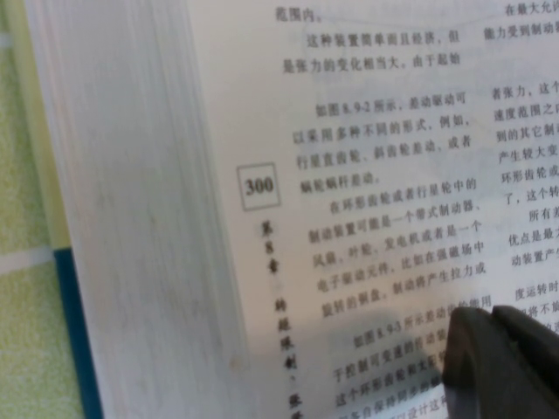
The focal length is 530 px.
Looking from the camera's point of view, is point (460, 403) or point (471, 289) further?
point (471, 289)

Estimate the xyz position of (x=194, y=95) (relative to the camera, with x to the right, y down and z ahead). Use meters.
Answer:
(-0.019, -0.028, 0.121)

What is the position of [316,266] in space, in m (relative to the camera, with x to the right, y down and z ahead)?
(0.010, 0.013, 0.135)

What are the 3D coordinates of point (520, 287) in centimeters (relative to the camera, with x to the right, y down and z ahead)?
(7.2, 2.1, 15.8)

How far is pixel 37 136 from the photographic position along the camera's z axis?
12.5 cm

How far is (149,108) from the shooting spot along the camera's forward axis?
12.2cm

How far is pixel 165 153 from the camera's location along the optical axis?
0.124 m

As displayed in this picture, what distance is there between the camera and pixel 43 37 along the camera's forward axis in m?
0.125

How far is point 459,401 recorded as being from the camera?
4.02 inches

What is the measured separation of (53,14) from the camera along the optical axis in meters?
0.125

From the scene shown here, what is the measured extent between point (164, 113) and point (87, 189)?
0.085 feet

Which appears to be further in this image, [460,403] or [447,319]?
[447,319]

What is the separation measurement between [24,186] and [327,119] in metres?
0.076

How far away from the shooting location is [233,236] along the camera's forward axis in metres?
0.125

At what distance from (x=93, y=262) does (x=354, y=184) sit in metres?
0.069

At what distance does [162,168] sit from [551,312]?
0.408 ft

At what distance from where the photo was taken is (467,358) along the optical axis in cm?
9.6

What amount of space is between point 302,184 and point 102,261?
0.053 m

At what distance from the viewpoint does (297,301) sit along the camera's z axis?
13.2 cm

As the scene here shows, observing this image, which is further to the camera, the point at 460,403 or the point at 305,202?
the point at 305,202
